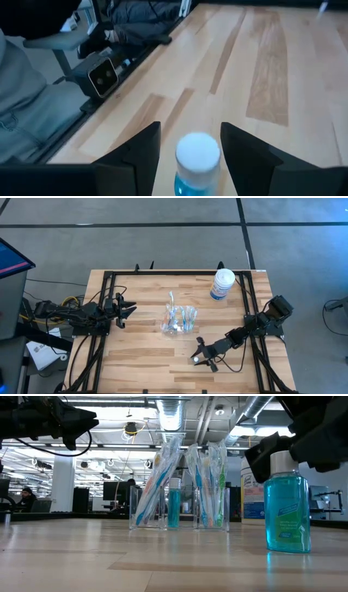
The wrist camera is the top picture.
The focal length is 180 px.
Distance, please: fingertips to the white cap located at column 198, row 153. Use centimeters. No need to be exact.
3 centimeters.
